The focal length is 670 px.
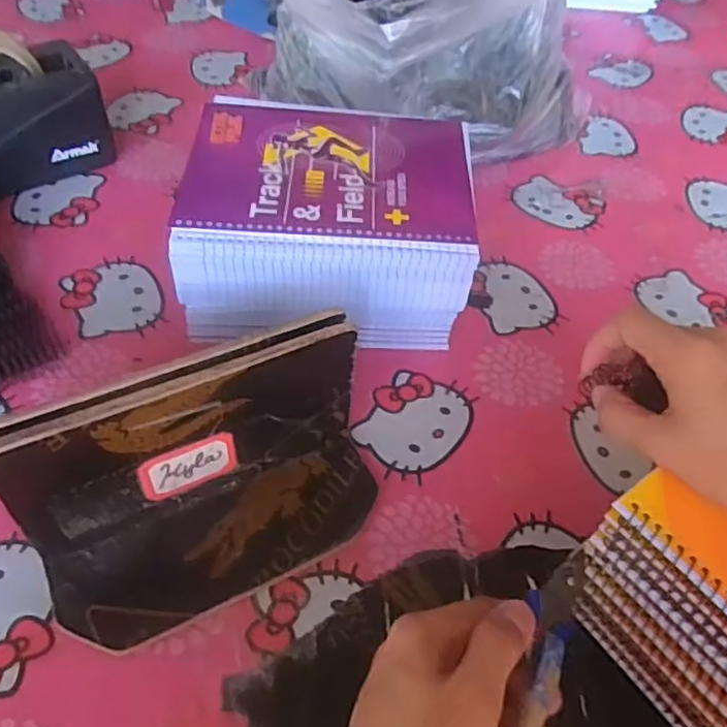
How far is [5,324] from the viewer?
50.2 centimetres

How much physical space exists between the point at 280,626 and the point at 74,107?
0.484 metres

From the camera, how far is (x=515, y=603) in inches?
12.74

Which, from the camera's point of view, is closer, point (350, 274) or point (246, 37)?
point (350, 274)

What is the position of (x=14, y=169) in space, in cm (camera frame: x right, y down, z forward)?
(-31.2, -17.3, 59.3)

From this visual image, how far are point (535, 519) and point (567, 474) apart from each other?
0.044 metres

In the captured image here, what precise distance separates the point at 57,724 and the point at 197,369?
7.68 inches

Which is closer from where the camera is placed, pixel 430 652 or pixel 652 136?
pixel 430 652

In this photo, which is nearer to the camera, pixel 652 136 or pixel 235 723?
pixel 235 723

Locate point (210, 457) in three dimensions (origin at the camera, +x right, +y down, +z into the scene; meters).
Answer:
(-0.090, 0.055, 0.394)

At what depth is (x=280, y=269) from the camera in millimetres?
445

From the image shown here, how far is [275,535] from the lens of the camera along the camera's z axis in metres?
0.412

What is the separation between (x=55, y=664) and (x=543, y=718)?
25.5 cm

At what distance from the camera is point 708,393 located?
308mm

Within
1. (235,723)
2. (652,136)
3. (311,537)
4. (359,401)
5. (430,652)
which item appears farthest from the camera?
(652,136)

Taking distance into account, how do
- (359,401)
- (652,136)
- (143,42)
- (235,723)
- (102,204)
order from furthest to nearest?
1. (143,42)
2. (652,136)
3. (102,204)
4. (359,401)
5. (235,723)

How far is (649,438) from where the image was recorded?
0.325 m

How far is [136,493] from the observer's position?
0.388 m

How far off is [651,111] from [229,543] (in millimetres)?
694

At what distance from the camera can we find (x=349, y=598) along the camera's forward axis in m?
0.398

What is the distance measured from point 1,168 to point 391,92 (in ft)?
1.148

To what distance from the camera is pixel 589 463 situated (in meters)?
0.467

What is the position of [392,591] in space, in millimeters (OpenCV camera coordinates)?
(18, 136, 403)
